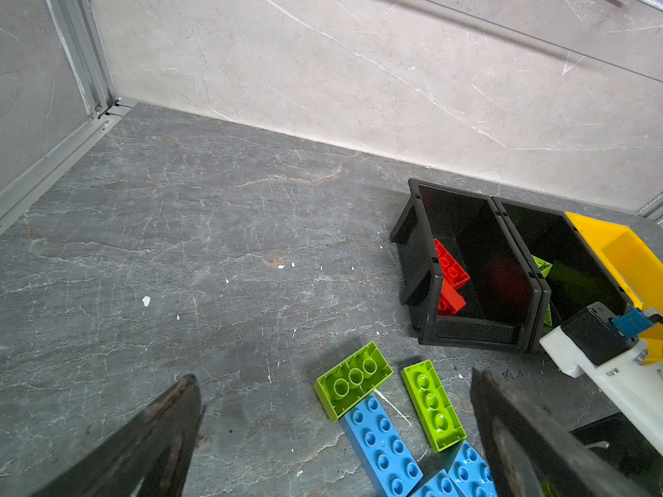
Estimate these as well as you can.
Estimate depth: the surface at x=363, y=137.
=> 53.1 cm
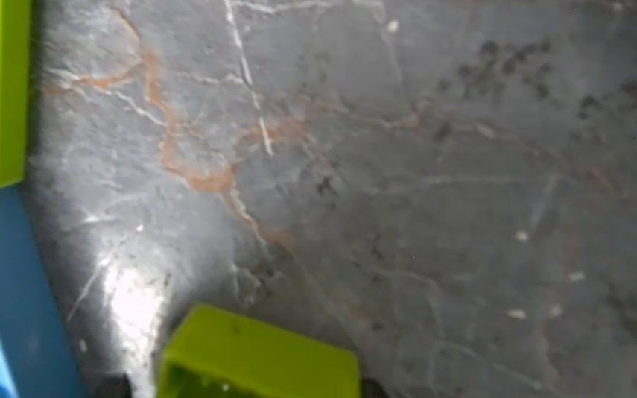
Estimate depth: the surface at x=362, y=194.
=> 9.8 cm
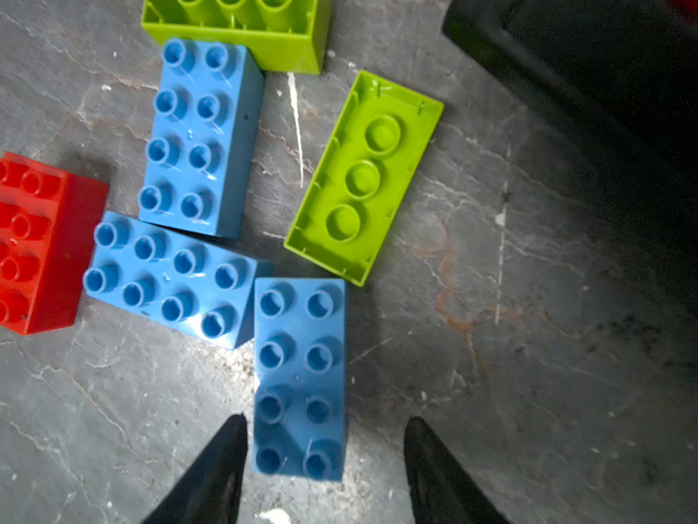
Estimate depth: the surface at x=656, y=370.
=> 10.9 cm
